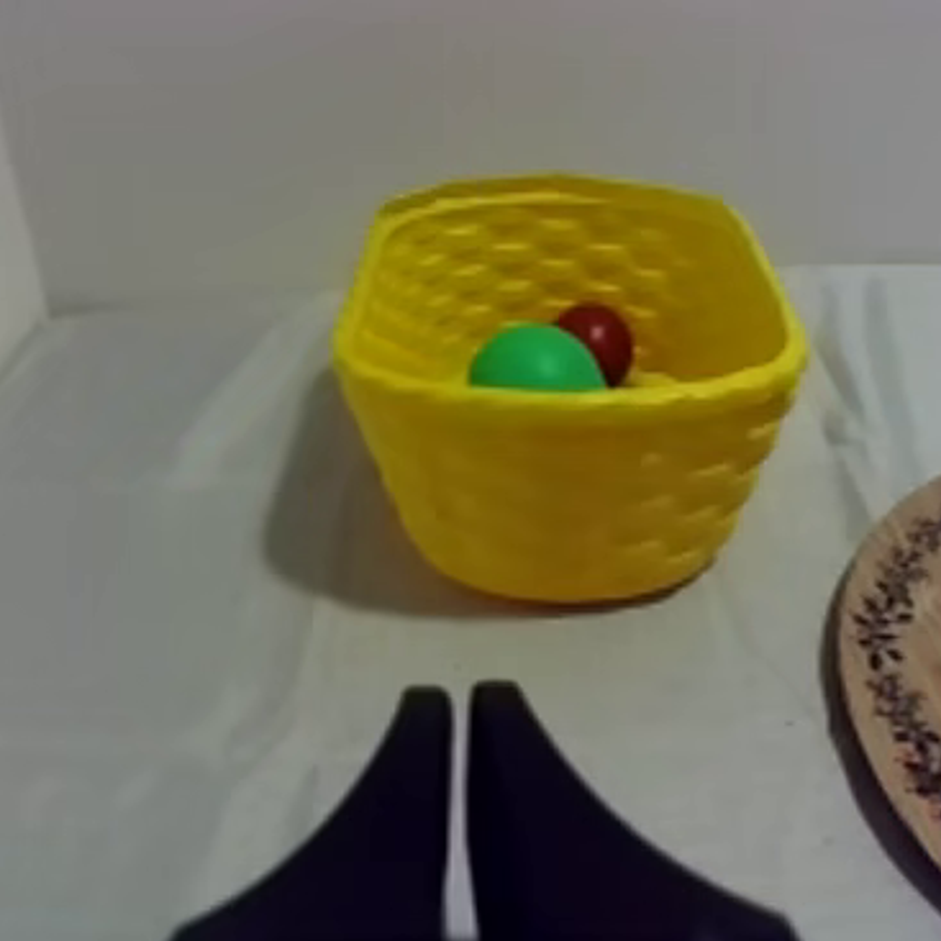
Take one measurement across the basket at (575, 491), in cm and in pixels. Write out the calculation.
Real span ≈ 17.1 cm
Edge pixels: (342, 389), (796, 389)
Span in the image = 796 − 342 = 454 px
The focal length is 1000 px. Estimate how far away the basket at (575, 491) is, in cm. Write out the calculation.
Depth = focal length × real span / span in the image = 1000 × 17.1 / 454 = 37.7 cm
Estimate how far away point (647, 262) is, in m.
0.52
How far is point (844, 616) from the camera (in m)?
0.37
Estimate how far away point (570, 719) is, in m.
0.36
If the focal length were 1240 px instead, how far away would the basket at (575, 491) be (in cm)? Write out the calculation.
Depth = focal length × real span / span in the image = 1240 × 17.1 / 454 = 46.7 cm
